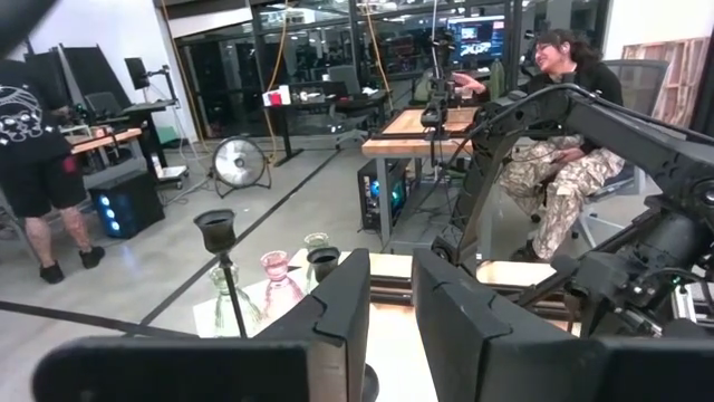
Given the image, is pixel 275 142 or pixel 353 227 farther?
pixel 275 142

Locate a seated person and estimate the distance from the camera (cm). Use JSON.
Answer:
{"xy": [576, 181], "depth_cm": 179.2}

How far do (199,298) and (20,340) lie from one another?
1001 millimetres

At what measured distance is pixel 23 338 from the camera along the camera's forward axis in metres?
2.108

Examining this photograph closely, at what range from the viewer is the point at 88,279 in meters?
2.627

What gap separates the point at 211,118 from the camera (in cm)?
513.2

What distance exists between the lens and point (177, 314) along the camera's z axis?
7.116 feet

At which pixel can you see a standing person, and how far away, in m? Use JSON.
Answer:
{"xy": [34, 156], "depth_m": 2.373}

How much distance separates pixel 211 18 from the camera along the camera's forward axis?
4.642 metres

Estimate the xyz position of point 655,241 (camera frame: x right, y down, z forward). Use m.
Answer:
(0.333, 0.042, 0.403)

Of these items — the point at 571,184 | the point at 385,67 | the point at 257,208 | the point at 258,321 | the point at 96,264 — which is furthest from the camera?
the point at 385,67

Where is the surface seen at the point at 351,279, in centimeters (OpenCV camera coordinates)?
(-0.2, 1.7, 8.3)

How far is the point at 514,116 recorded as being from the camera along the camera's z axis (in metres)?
0.533

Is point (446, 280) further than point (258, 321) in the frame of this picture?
No

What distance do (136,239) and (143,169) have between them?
716mm

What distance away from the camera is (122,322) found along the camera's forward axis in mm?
2147

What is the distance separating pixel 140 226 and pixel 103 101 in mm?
1405

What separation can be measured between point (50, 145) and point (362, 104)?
9.428ft

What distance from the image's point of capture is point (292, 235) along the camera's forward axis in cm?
291.7
